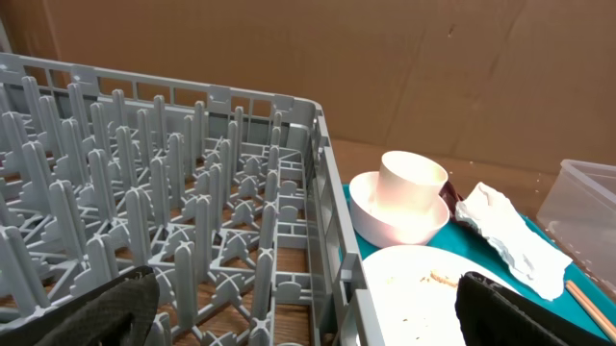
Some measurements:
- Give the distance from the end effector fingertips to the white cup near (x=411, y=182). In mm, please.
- My estimate: 256 millimetres.
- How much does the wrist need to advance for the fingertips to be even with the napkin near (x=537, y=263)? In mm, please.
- It's 201 millimetres.
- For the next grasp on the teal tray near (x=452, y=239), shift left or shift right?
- It's right for the teal tray near (x=452, y=239).
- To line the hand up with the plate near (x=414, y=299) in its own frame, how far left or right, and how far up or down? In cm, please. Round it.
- To line the gripper up with the plate near (x=414, y=299) in its own frame, it should move 10 centimetres right and 17 centimetres down.
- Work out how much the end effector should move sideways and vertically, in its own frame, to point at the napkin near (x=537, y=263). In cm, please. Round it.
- Move the gripper 26 centimetres right and 17 centimetres down.
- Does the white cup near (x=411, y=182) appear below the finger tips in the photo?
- No.
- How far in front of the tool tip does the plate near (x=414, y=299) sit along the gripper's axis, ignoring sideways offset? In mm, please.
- Still 142 millimetres.
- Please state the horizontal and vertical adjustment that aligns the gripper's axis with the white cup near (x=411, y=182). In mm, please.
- Go 108 millimetres right and 79 millimetres down.
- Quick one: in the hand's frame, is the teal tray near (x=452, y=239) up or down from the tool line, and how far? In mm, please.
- Go 178 millimetres down.
